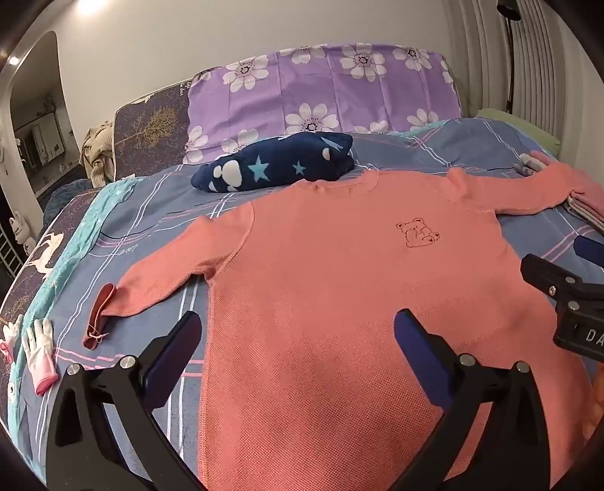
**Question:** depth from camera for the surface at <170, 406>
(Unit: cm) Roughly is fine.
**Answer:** 15 centimeters

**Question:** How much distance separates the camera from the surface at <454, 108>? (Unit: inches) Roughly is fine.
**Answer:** 35 inches

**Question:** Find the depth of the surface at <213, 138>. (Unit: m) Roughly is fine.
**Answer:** 0.94 meters

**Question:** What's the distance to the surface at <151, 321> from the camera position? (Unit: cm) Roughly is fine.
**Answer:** 23 centimeters

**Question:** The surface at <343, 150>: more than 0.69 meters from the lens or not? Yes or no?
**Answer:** no

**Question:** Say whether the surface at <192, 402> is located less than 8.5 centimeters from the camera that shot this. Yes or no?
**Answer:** no

